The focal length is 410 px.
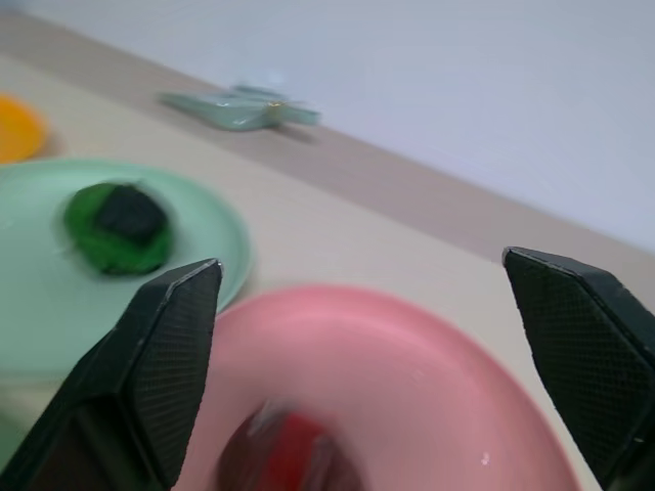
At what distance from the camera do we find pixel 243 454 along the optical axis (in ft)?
0.558

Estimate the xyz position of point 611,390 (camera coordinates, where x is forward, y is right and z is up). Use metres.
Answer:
(0.065, 0.047, -0.024)

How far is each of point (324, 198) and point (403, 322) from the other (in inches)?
7.05

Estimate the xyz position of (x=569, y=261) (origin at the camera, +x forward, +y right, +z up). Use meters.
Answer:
(0.082, 0.051, -0.003)

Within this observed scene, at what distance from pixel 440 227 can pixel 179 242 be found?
0.850ft

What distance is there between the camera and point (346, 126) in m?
0.568

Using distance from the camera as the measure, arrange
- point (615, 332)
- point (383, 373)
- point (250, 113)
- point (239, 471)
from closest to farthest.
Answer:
point (615, 332), point (239, 471), point (383, 373), point (250, 113)

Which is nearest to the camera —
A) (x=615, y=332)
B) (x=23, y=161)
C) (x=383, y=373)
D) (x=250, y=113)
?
(x=615, y=332)

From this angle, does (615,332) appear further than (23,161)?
No

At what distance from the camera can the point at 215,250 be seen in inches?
10.58

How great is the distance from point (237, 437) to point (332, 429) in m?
0.046

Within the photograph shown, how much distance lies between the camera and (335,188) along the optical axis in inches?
16.71

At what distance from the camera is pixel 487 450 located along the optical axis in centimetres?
20.4

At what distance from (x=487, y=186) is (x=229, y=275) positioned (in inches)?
16.54

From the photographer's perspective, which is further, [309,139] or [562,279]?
[309,139]

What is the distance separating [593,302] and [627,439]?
0.070 feet

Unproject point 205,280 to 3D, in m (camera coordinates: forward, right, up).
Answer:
(0.090, -0.026, -0.008)

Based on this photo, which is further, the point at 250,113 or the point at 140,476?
the point at 250,113

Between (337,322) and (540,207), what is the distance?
412 millimetres

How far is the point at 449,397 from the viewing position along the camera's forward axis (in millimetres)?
226

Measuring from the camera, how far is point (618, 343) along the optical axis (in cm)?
6.3

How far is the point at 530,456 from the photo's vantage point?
0.196m

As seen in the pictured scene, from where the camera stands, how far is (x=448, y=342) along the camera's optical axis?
0.246m
